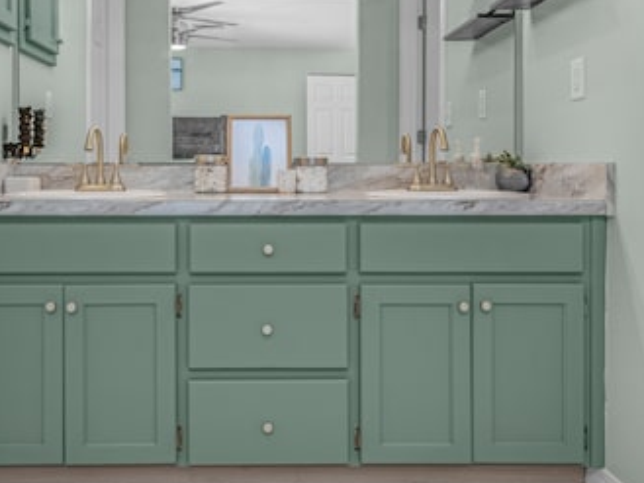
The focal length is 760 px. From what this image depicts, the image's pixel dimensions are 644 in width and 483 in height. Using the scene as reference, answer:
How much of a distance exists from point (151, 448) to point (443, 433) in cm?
77

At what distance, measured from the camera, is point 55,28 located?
2.45 metres

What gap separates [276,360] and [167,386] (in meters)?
0.30

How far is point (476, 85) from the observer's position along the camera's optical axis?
2600mm

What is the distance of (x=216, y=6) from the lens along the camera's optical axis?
2.48 m

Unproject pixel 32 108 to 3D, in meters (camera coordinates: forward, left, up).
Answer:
(2.46, 0.97, 0.45)

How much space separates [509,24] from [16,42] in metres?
1.66

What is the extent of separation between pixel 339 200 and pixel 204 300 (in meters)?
0.45

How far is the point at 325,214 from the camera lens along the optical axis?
2017 mm

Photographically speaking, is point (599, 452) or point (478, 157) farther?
point (478, 157)

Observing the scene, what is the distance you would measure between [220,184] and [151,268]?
54cm

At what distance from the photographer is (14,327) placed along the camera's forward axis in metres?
1.96

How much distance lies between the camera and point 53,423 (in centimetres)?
199

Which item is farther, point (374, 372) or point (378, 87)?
point (378, 87)

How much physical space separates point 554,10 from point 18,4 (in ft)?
5.61

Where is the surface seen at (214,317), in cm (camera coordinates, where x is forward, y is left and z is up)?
(201, 29, -20)

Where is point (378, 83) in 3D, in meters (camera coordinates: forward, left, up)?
(2.57, -0.19, 0.54)

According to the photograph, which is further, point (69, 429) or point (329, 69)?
point (329, 69)

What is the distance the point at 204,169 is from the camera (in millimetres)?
2432

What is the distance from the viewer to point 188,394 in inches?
79.8

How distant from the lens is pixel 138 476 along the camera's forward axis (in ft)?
7.03
